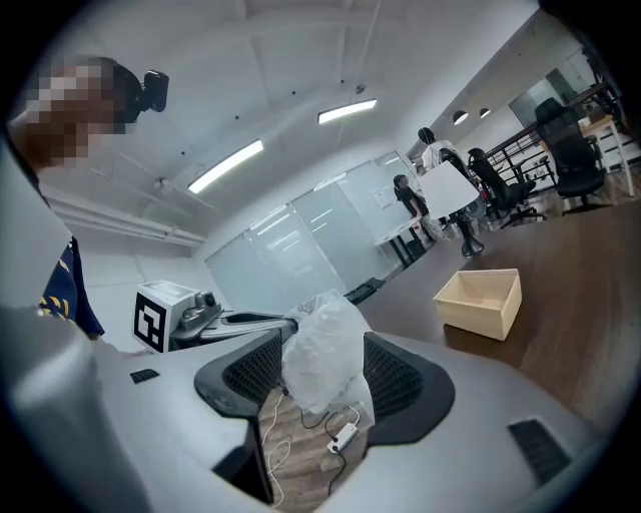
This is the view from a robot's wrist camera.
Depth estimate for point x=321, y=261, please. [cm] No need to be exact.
Approx. 292 cm.
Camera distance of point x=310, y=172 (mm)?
Approx. 2968 mm.
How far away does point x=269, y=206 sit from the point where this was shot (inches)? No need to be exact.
Approx. 113 in.
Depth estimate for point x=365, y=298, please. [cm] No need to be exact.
Approx. 250 cm.
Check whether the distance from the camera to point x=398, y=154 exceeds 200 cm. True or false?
True.
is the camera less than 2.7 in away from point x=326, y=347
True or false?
False.
